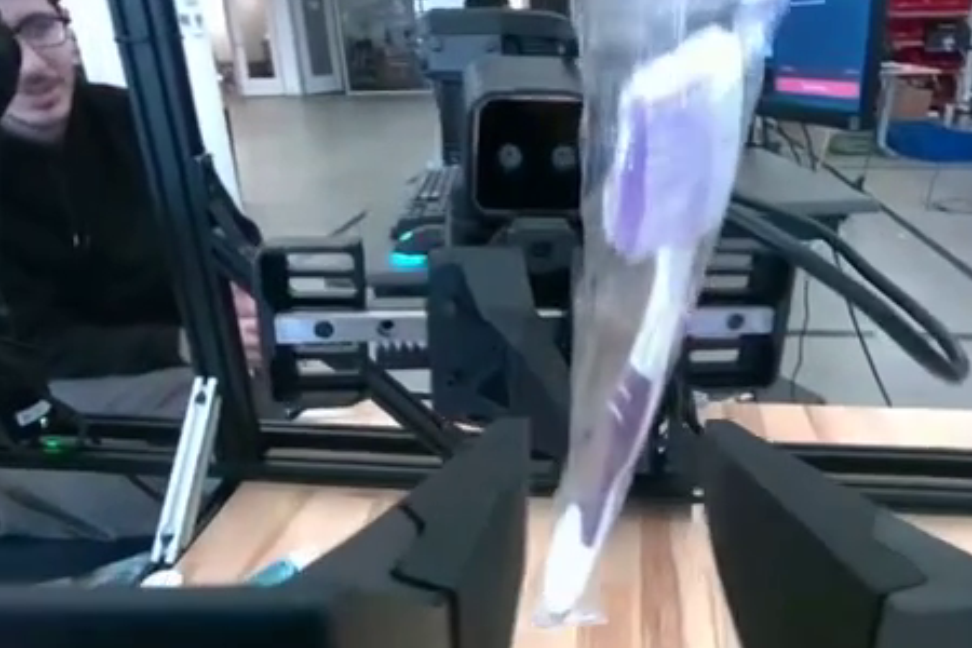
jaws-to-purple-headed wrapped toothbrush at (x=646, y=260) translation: Right by 3 mm, up by 30 mm, back by 0 mm
